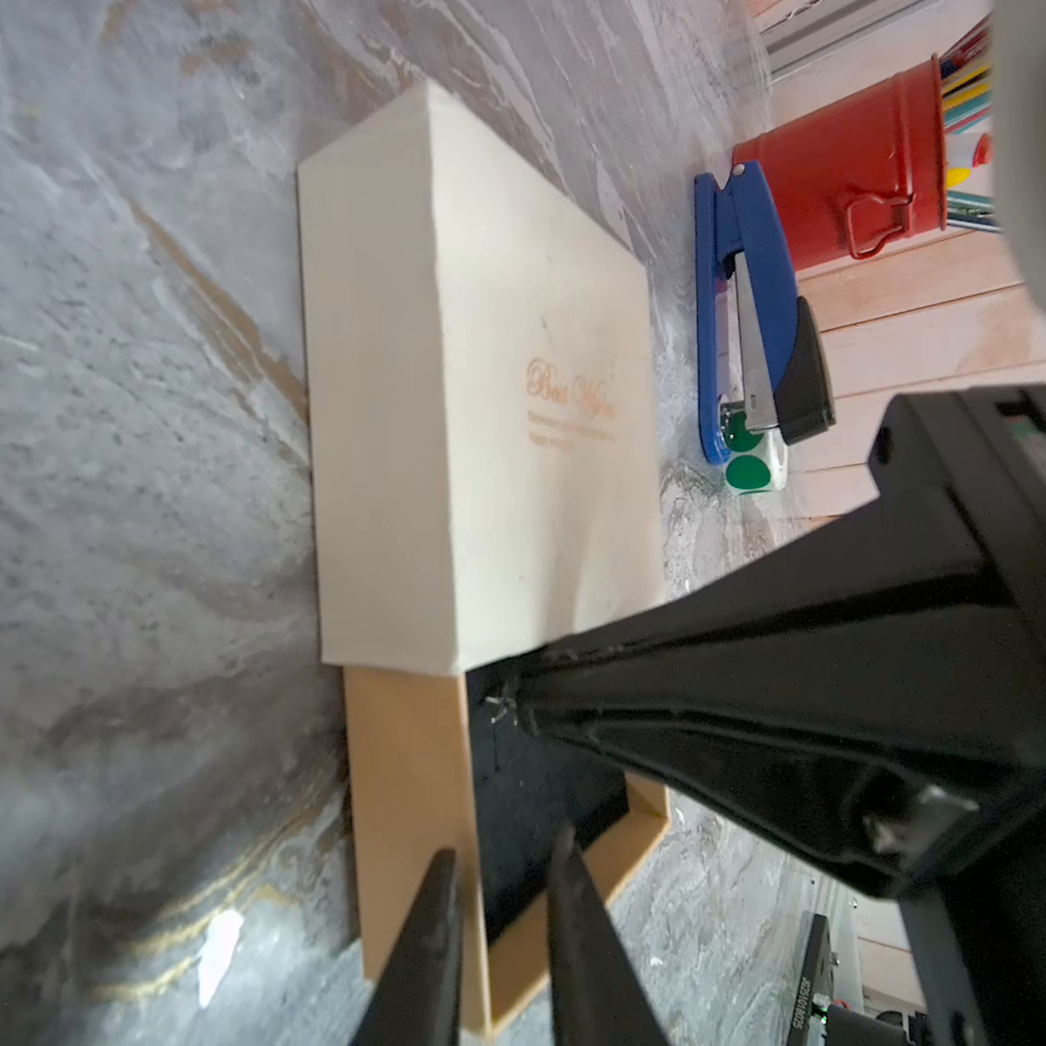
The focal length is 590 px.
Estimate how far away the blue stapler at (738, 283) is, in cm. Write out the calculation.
Actual size ≈ 13.7 cm
Endpoints: (719, 185), (769, 436)
Apparent size = √((769 - 719)² + (436 - 185)²) = 256 px
Depth = focal length · actual size / apparent size = 590 · 13.7 / 256 = 31.6 cm
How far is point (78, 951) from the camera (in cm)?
8.0
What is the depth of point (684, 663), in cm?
10.1
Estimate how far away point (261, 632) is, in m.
0.104
